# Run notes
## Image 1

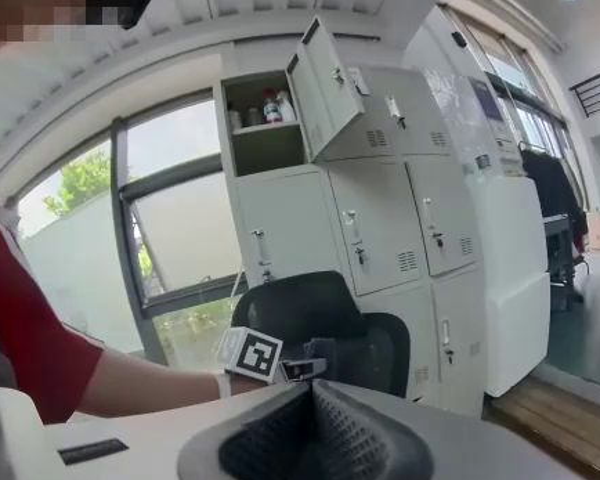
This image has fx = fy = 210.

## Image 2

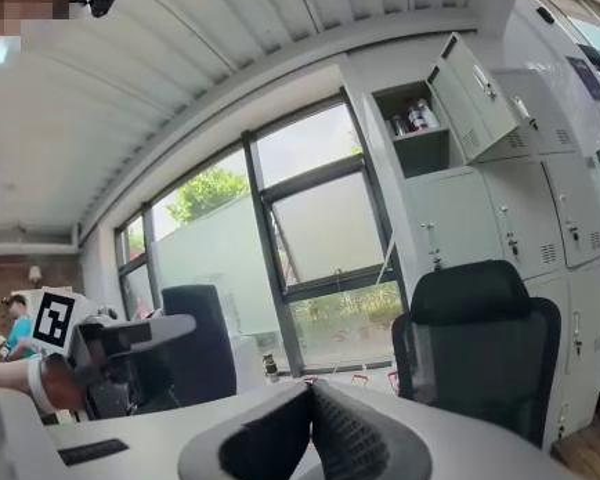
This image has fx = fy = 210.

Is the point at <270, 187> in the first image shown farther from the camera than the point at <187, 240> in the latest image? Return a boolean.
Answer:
false
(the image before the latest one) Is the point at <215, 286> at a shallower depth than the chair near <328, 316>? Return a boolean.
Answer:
false
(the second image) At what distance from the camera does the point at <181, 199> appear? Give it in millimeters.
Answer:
2279 millimeters
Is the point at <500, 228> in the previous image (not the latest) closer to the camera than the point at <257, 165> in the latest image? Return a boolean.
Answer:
true
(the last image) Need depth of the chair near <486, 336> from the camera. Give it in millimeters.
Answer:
449 millimeters
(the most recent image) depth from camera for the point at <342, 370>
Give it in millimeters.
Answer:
1421 millimeters
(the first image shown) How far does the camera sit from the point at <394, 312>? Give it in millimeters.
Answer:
652 millimeters
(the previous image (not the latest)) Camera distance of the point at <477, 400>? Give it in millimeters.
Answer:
642 millimeters
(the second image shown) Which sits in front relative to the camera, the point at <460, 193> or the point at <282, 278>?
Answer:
the point at <460, 193>
